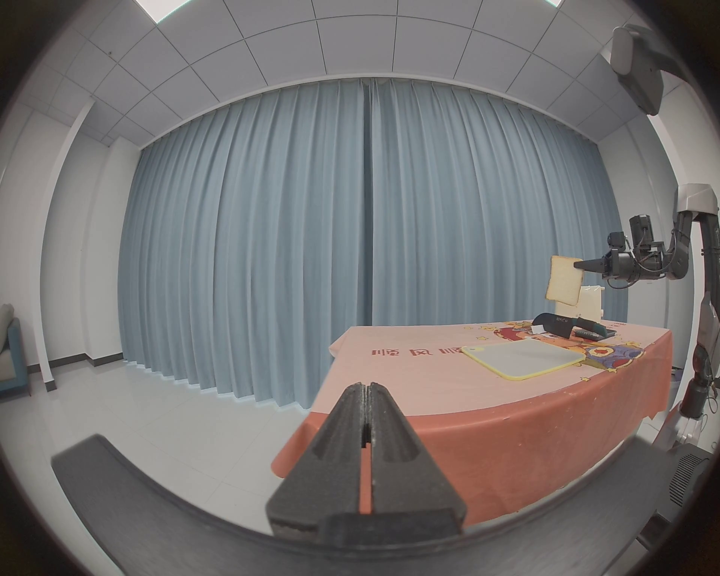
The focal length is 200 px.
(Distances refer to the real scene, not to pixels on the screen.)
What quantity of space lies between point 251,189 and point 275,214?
0.352 metres

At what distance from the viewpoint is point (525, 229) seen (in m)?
1.203

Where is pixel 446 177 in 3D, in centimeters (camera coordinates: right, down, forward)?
(63.1, -79.9, 124.2)

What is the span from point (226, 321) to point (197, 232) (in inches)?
31.35

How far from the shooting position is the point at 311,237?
1.278m

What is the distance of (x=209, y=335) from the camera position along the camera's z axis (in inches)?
51.54

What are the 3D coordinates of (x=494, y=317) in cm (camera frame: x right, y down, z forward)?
(96.7, 22.2, 122.5)

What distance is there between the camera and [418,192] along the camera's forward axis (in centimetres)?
126.8

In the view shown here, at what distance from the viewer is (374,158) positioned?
123.6 cm

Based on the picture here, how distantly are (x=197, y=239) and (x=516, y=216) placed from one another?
8.408 feet

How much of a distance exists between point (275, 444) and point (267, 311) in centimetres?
86.4

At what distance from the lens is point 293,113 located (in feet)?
4.180

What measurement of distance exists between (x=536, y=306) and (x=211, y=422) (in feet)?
8.235

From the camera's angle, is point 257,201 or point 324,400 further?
point 257,201

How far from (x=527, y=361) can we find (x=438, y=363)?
18.8 centimetres

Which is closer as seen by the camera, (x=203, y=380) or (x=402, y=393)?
(x=402, y=393)

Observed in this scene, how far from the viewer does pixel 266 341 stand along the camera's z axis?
51.75 inches

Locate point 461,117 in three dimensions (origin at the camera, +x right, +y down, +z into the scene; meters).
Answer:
(0.874, -1.459, 1.236)

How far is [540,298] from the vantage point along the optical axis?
3.942 feet

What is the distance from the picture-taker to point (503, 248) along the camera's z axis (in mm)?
1221
